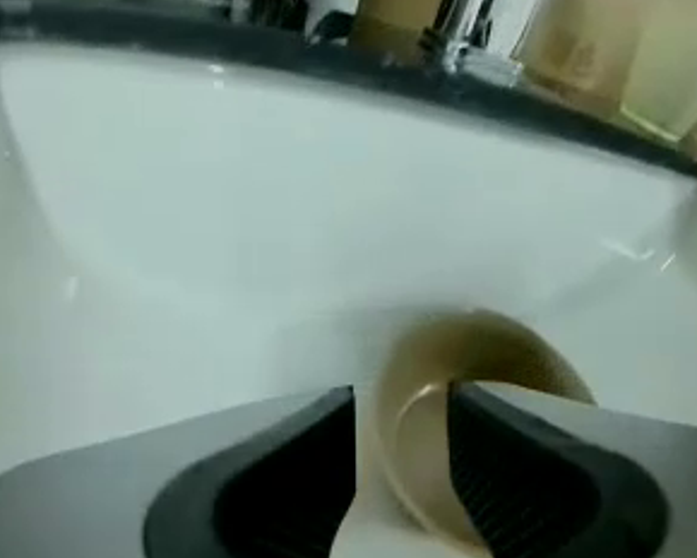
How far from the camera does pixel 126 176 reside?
128 mm

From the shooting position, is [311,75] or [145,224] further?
[145,224]

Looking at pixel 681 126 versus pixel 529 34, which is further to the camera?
pixel 681 126

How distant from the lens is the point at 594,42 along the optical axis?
0.216m

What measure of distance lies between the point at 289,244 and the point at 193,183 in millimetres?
48

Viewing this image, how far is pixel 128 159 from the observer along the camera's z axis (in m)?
0.124

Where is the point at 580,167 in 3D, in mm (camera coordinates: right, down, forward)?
(118, -53, 155)

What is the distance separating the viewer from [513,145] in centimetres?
14.2

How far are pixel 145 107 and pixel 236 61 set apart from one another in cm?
3.8

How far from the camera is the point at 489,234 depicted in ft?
0.581

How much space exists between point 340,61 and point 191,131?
59mm

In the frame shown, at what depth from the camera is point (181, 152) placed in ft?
0.413

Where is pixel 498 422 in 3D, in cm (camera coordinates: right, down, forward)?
(3.4, 3.5, 8.0)

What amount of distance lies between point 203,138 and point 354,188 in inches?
2.45

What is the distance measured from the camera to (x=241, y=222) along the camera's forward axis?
0.150m

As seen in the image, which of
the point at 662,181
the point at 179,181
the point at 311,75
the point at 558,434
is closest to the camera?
the point at 558,434

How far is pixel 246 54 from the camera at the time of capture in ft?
0.329
